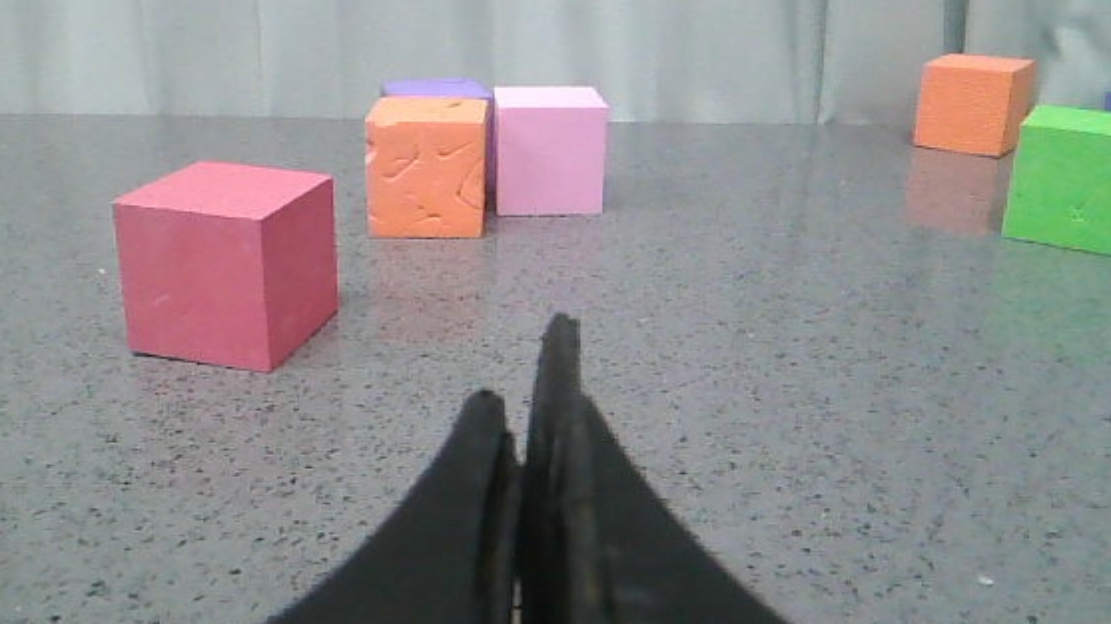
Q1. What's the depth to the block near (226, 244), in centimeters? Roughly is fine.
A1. ~35 centimeters

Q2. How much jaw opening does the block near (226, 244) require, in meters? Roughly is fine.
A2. ~0.08 meters

